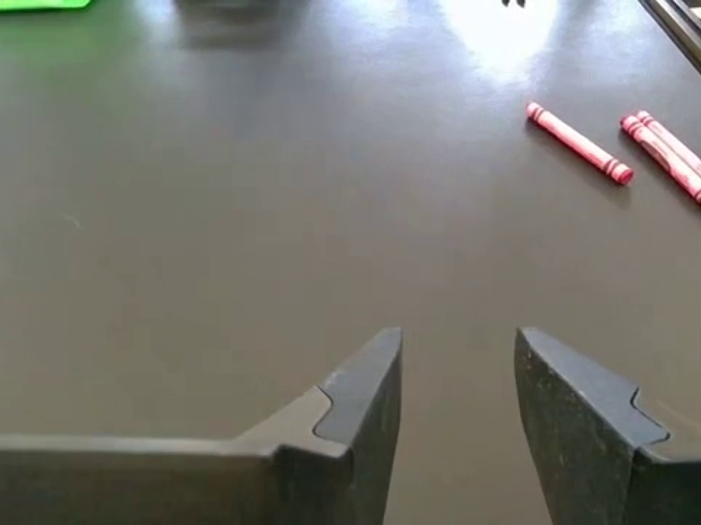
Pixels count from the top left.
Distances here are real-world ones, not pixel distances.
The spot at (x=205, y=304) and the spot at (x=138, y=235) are 6.8 cm apart.
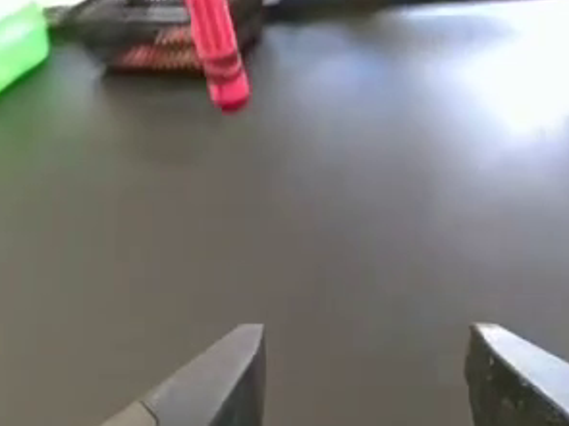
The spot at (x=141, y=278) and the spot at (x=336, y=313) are 10.3 cm apart.
